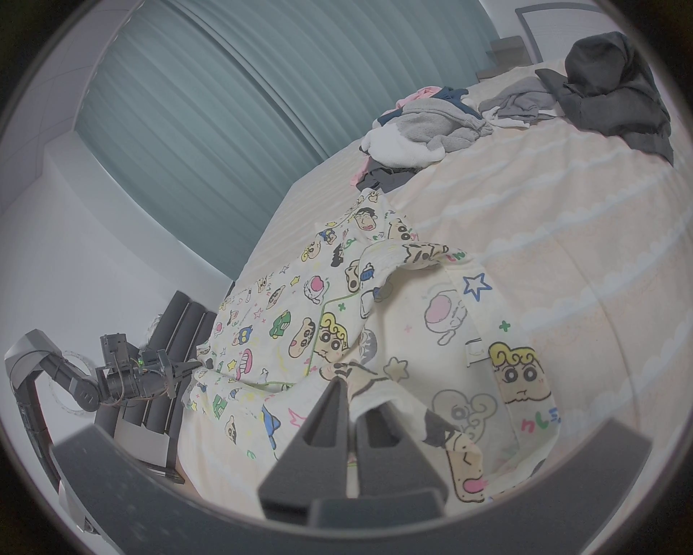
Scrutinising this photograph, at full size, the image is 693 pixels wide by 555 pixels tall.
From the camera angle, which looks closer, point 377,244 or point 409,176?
point 377,244

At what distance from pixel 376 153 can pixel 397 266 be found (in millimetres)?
304

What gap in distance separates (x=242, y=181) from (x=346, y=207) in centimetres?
135.4

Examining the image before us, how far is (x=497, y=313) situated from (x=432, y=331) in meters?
0.05

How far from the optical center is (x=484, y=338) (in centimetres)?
11.2

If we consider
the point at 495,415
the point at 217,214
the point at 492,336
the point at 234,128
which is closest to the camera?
the point at 495,415

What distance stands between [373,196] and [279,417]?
0.34m

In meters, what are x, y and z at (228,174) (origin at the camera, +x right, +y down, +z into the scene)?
(-0.933, -0.815, 1.211)

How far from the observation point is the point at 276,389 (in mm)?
190

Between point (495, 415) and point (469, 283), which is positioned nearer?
point (495, 415)

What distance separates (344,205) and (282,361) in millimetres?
341

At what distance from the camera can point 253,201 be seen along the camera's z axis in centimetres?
141.1

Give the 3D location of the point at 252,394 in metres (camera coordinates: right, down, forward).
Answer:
(-0.102, 0.126, 0.169)

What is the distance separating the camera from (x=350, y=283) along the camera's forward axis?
0.19 meters

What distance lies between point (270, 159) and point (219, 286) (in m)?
1.44

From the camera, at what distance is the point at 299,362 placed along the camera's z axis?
0.20 m

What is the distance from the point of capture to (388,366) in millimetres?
147

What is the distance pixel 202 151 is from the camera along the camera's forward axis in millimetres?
1035

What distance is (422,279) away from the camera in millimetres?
174

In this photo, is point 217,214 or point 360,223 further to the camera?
point 217,214

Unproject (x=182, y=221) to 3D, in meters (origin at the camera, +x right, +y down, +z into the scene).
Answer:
(-1.568, -0.537, 1.389)

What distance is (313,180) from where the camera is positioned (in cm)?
84.2

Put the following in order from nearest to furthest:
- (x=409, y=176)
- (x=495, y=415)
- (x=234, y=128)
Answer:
(x=495, y=415) → (x=409, y=176) → (x=234, y=128)
